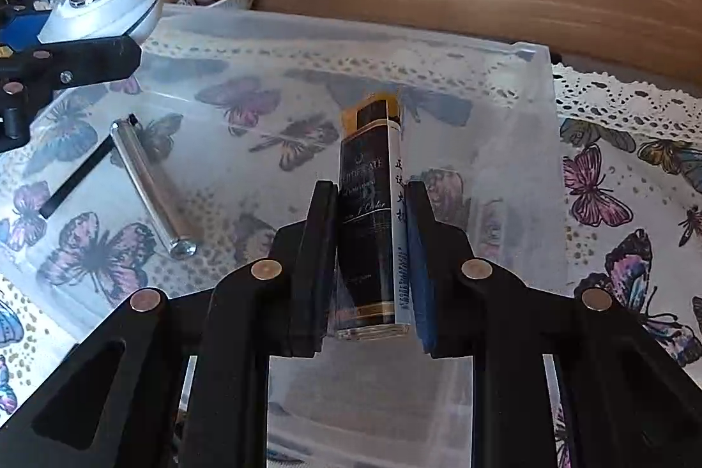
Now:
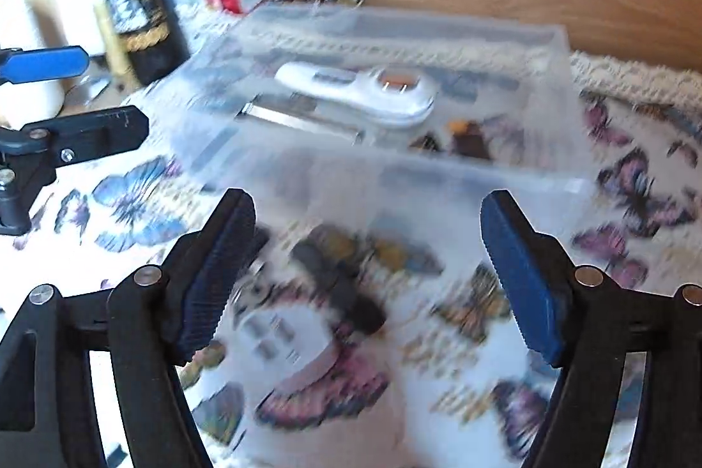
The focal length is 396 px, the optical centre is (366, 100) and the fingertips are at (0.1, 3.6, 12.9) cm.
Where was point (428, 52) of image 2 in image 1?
[341, 56]
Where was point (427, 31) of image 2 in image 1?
[340, 36]
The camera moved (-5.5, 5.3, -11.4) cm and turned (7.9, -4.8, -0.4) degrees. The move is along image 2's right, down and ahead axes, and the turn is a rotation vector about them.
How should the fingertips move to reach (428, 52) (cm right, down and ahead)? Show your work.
Match in image 1: (341, 56)
Lens distortion: small
Without the rotation = (341, 56) rotated by (-7.9, 4.8, 0.4) degrees = (374, 111)
Disparity in y = 111 - 52 = 59 px
Pixels from centre = 111 - 100 = 11 px
Depth = (focal length × move down - pixels from centre × move ahead) / disparity = (396 × 5.3 - 11 × (-11.4)) / 59 = (2098.8 - (-125.4)) / 59 = 2224.2 / 59 = 37.7 cm
Right of the camera = (x - centre x) × depth / focal length = (428 - 366) × 37.7 / 396 = 5.9 cm
Down from the camera = (y - centre y) × depth / focal length = (52 - 100) × 37.7 / 396 = -4.6 cm
From the fingertips = (right, down, depth) - fingertips = (5.9, -4.6, 37.7) - (0.1, 3.6, 12.9) = (5.8, -8.2, 24.8) cm
Between the fingers? no
